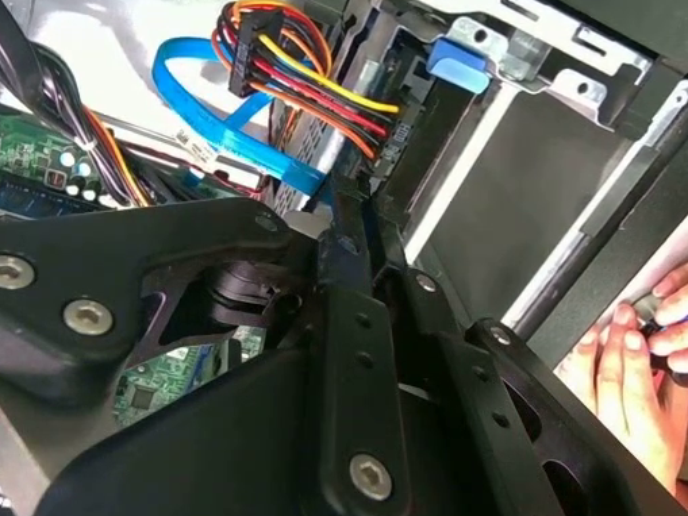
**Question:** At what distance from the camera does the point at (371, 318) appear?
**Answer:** ~0.096m

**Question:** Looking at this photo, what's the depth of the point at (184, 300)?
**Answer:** ~0.108m

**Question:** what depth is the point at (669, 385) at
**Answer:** ~0.451m

